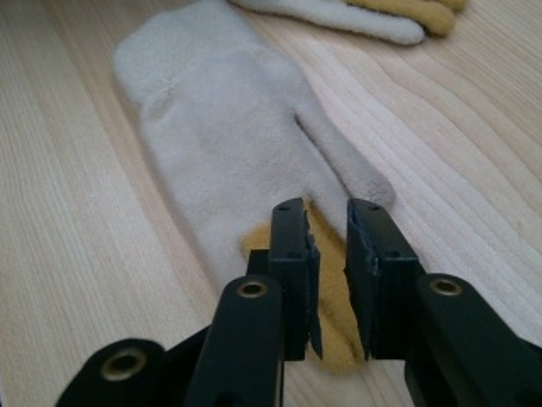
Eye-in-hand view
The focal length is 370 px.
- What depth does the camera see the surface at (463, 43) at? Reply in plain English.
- That's 19.7 centimetres.
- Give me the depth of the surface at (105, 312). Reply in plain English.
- Its depth is about 16.1 centimetres.
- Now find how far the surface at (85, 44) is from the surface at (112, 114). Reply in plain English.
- It comes to 5.9 centimetres.
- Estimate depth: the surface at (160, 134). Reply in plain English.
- It's 17.8 centimetres away.
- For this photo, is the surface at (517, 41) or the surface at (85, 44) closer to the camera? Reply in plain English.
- The surface at (517, 41), it seems.
